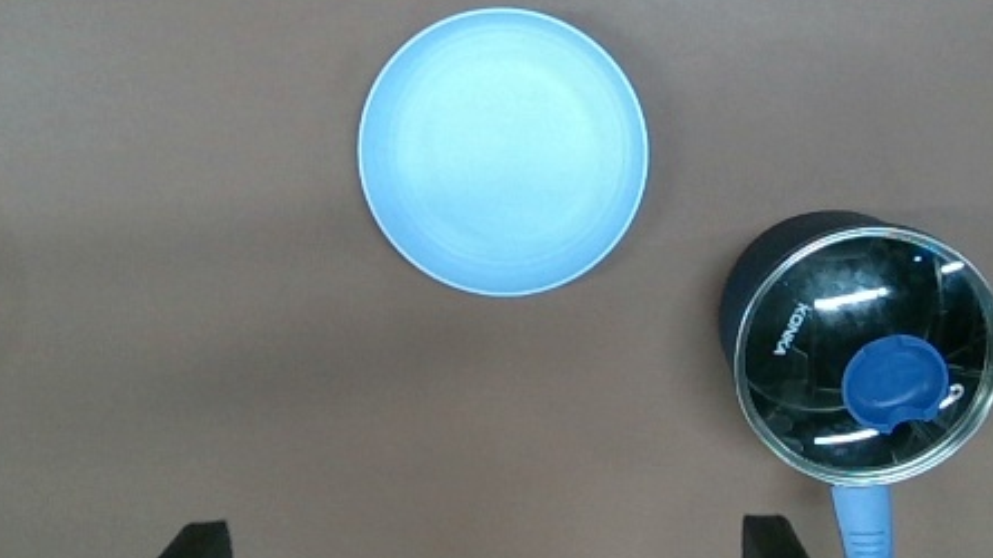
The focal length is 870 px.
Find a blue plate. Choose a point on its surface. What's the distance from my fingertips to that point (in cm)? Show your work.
Where the fingertips would meet: pixel (488, 534), depth ≈ 16.4 cm
Blue plate: pixel (503, 150), depth ≈ 61.7 cm
Forward = object depth - fingertip depth = 61.7 - 16.4 = 45.3 cm
Right of the fingertips ≈ -1.9 cm
Down from the fingertips ≈ -10.9 cm
Total distance = sqrt(forward^2 + right^2 + down^2) = sqrt(45.3^2 + (-1.9)^2 + (-10.9)^2) = 46.6 cm
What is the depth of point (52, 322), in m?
0.643
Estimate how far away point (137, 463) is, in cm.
66.0
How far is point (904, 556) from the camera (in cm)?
66.1
